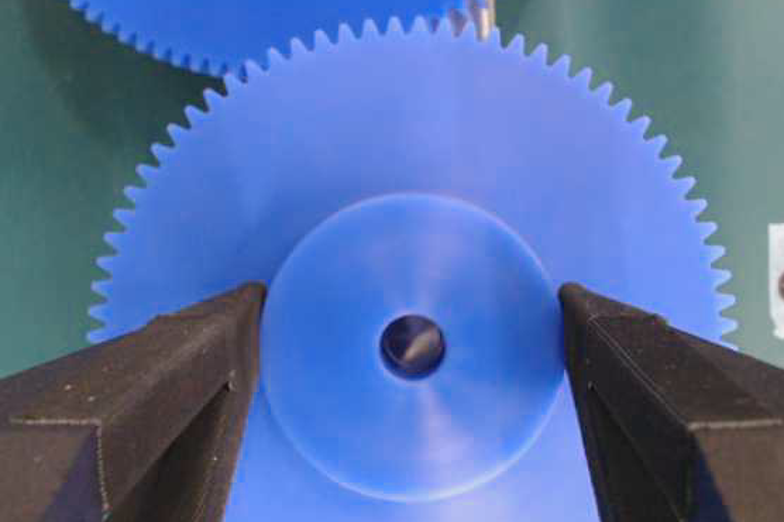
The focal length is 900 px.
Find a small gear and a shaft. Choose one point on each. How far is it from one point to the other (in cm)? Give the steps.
Small gear: pixel (425, 153), depth ~ 16.4 cm
Shaft: pixel (412, 344), depth ~ 15.6 cm
Gap in the image plane ~ 3.4 cm
Depth gap = 16.4 - 15.6 = 0.8 cm
Total distance = sqrt(gap in the image plane**2 + depth gap**2) = sqrt(3.4**2 + 0.8**2) = 3.5 cm
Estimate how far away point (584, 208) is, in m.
0.17
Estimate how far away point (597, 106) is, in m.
0.17
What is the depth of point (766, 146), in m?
0.24
